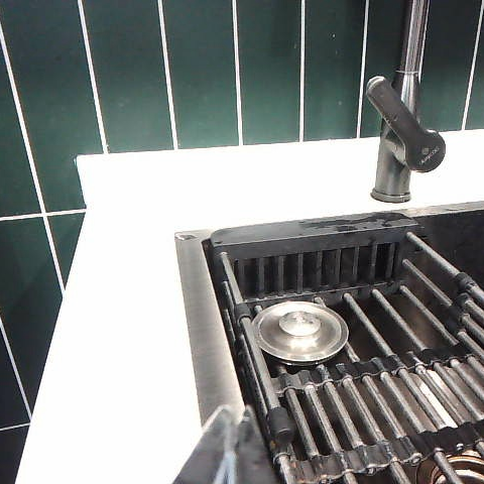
Depth-wise, along the approach, the rack at column 402, row 383 lies in front of the fingers by 20.7 cm.
In this image, the rack at column 402, row 383 sits on the gripper's right.
